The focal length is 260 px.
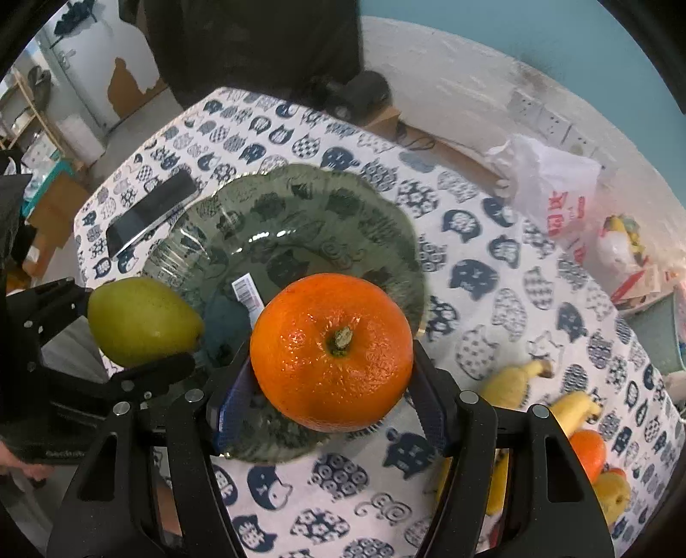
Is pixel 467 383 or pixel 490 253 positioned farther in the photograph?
pixel 490 253

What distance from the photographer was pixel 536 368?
15.4 centimetres

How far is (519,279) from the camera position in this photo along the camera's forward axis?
184 millimetres

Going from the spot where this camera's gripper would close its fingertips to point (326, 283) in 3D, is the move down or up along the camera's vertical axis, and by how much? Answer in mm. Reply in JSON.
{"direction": "up", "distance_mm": 35}

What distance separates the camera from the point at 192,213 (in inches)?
10.00

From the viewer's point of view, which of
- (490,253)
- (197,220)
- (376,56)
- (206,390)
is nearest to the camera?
(206,390)

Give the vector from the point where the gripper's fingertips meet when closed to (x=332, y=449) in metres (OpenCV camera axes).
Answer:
(0.000, 0.079, 0.024)

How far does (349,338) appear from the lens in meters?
0.077

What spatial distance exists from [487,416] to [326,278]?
72 millimetres

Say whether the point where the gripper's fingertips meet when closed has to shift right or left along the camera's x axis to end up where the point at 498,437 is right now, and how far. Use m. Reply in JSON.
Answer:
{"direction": "right", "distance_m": 0.049}

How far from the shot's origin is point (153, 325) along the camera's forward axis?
12.1 centimetres

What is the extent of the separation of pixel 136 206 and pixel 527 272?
48.6 cm

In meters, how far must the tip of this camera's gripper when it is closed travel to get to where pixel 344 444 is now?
0.079

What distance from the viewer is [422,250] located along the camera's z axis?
222 millimetres

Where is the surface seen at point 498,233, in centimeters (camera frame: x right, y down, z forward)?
(15.2, -4.1, 20.4)

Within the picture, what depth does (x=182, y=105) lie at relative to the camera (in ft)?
2.867

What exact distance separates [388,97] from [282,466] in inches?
37.39

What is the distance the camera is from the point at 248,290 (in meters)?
0.237

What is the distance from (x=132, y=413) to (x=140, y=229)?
317 millimetres

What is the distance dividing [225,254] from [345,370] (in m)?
0.224

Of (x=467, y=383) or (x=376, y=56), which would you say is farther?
(x=376, y=56)

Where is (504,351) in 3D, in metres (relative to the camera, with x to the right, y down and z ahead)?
(0.135, 0.057, 0.169)

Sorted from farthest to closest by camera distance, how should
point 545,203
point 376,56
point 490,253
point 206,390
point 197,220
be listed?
point 376,56 → point 545,203 → point 197,220 → point 490,253 → point 206,390

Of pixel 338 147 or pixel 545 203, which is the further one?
pixel 545 203

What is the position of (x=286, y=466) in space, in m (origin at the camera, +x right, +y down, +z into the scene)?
(-0.033, 0.136, 0.154)

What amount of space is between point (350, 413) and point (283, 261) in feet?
0.623

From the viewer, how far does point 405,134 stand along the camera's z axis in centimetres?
80.2
